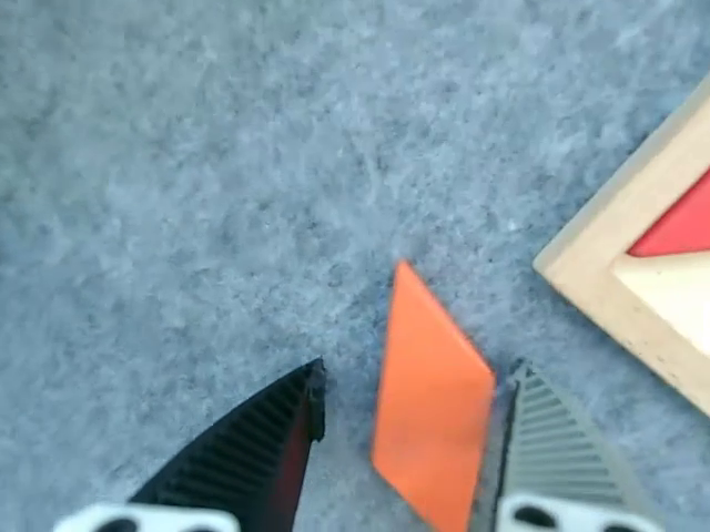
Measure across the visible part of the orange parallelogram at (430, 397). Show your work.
Physical span ≈ 2.4 cm
Edges: (380, 391), (491, 406)
Apparent span = sqrt((491 - 380)^2 + (406 - 391)^2) = 112 px
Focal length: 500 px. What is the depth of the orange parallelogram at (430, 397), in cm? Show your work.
Distance = focal length * physical span / apparent span = 500 * 2.4 / 112 = 10.7 cm
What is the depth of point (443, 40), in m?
0.091
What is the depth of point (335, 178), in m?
0.101
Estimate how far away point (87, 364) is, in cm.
12.1
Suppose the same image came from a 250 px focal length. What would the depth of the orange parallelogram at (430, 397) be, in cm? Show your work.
Distance = focal length * physical span / apparent span = 250 * 2.4 / 112 = 5.4 cm
